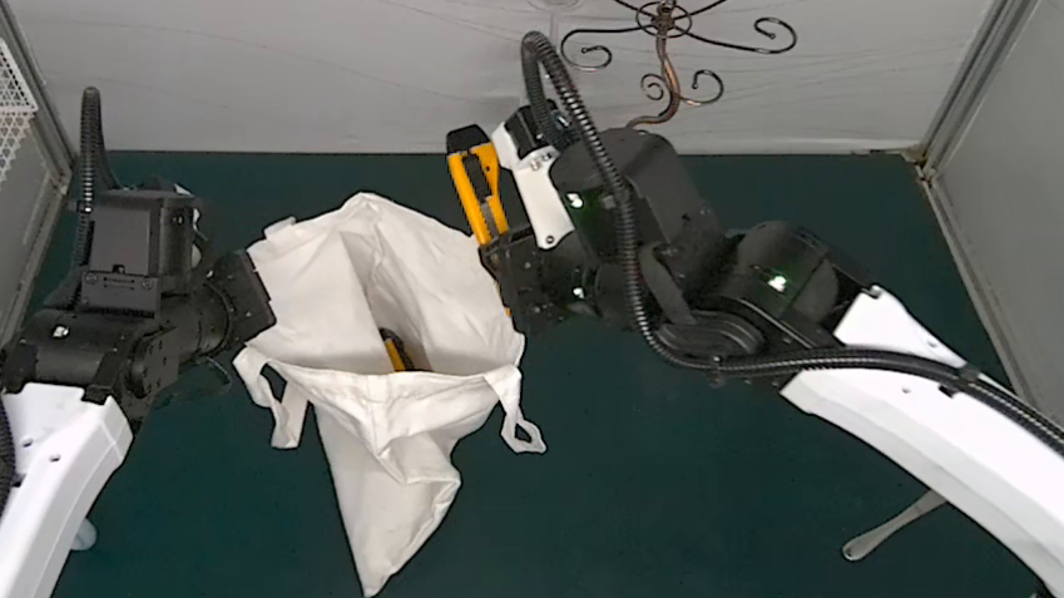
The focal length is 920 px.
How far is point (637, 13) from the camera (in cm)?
93.0
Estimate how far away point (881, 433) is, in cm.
45.5
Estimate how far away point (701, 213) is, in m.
0.513
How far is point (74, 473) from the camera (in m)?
0.484
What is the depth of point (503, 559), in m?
0.894
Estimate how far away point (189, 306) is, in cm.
64.6
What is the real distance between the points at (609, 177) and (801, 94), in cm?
82.5
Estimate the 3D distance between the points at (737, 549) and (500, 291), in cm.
45.3
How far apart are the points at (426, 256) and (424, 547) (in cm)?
27.0
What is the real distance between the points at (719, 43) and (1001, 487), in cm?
56.8
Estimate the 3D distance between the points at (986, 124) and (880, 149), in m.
0.136
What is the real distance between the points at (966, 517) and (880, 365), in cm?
9.8
